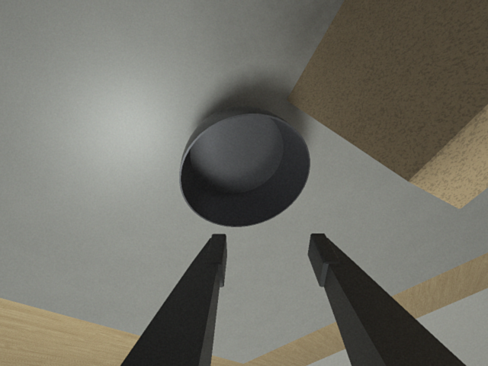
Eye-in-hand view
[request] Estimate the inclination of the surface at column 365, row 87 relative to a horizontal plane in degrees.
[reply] 90 degrees
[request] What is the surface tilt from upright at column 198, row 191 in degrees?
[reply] 11 degrees
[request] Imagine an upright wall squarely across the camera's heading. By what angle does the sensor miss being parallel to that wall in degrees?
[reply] 53 degrees
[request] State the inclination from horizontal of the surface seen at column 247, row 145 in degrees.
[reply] 0 degrees
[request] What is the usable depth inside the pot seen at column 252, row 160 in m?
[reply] 0.050 m
